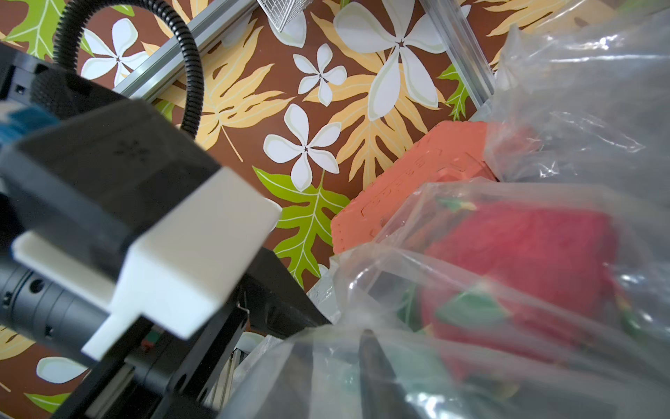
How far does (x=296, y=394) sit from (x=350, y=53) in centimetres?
49.7

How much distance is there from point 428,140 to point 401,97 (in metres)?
0.149

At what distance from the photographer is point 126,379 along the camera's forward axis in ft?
0.289

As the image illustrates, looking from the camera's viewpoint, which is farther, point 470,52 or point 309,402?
point 470,52

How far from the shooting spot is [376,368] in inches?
2.83

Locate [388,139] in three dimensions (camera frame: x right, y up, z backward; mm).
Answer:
(116, 136, -495)

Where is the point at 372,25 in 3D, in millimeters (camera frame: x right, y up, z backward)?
(73, 325, -444)

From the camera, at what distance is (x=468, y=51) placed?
47.7 cm

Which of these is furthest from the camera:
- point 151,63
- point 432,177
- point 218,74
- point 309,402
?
point 218,74

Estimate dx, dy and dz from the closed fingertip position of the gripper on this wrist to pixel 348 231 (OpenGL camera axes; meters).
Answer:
(0.022, 0.019, -0.268)

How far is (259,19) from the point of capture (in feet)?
1.282

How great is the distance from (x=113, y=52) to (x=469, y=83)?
644 mm

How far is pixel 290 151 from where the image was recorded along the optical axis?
1.453ft

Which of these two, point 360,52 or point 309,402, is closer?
point 309,402

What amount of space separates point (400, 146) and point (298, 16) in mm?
294

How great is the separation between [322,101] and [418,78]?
0.214 meters

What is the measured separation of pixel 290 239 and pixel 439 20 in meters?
0.503

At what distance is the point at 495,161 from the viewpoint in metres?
0.227

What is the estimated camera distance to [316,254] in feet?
1.617

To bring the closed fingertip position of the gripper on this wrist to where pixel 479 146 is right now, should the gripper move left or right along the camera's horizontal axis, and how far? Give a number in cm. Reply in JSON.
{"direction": "right", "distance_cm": 16.7}

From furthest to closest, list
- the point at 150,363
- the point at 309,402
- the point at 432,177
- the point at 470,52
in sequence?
the point at 470,52 → the point at 432,177 → the point at 150,363 → the point at 309,402

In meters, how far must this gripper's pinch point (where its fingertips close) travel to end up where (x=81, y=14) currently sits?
0.150

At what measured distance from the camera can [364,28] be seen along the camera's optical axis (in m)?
0.441

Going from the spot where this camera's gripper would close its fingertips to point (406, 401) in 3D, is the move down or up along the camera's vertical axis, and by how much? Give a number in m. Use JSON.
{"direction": "down", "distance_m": 0.021}

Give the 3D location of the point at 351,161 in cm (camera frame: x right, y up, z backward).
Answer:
(3.7, 9.1, -48.0)

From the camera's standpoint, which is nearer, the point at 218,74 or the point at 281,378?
the point at 281,378

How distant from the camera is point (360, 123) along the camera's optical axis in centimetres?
47.1
